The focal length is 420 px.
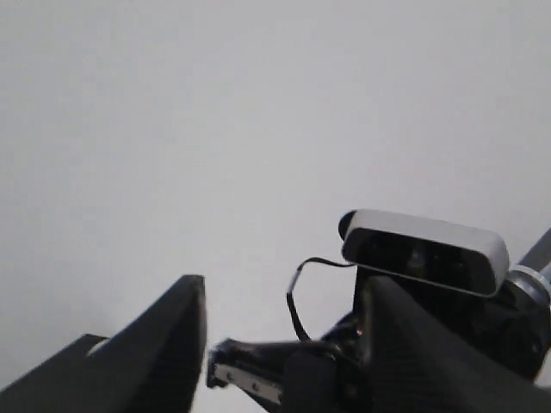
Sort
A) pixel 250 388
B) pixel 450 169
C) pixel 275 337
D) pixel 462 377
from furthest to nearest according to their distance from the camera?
pixel 275 337
pixel 450 169
pixel 250 388
pixel 462 377

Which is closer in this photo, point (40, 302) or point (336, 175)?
point (336, 175)

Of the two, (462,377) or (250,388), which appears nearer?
(462,377)

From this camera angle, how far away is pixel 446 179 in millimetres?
648

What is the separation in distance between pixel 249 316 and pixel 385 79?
18.42 inches

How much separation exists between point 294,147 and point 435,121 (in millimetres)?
215

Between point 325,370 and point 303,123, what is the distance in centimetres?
52.2

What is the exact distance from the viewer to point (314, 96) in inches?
26.03

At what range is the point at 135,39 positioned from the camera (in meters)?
0.71

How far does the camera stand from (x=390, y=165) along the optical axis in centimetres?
66.0

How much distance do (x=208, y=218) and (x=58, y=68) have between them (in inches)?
14.43

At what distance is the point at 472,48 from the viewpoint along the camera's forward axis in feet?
1.97

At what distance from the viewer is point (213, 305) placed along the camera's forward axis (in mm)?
781

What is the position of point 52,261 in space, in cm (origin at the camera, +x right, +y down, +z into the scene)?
(-43.0, 14.2, 82.3)

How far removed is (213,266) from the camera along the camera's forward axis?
76.2 centimetres

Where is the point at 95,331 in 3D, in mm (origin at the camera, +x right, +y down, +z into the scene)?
(-349, 278, 830)

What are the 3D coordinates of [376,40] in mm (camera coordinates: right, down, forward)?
(146, -214, 621)

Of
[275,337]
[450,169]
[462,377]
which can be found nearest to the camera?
[462,377]

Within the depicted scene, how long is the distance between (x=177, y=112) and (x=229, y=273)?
0.29m

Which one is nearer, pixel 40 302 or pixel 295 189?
pixel 295 189

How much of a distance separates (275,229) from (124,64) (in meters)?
0.38

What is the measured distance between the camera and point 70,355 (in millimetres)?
751

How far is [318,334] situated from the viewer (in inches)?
29.76
